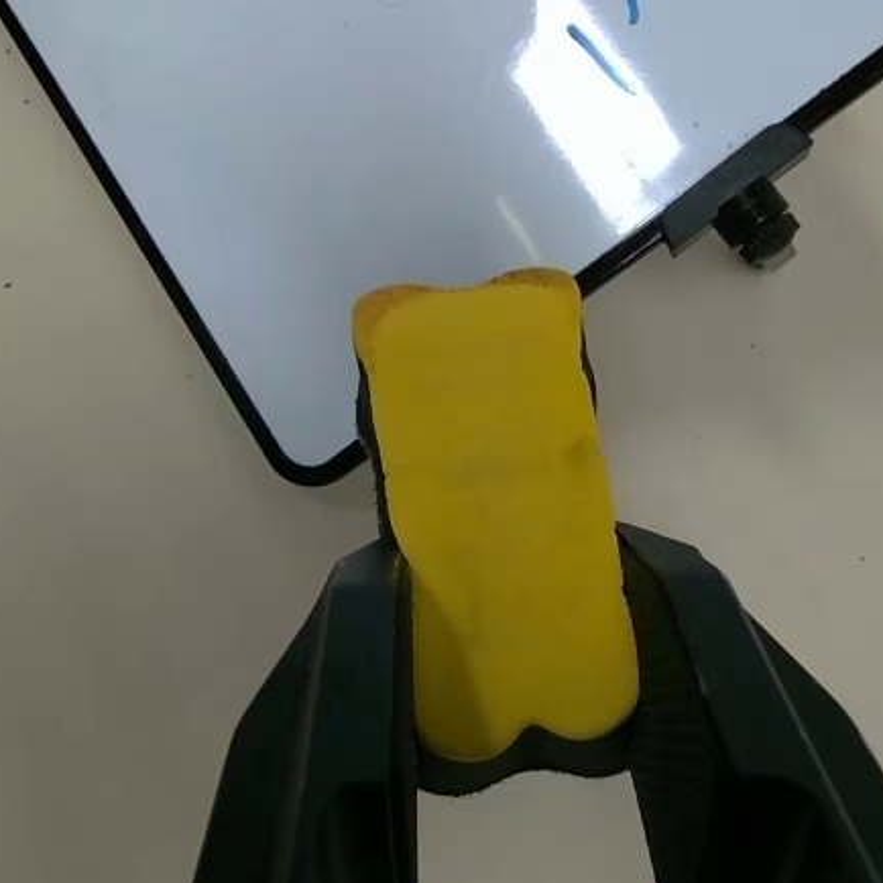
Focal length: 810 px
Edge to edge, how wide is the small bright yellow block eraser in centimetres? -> 2.4 cm
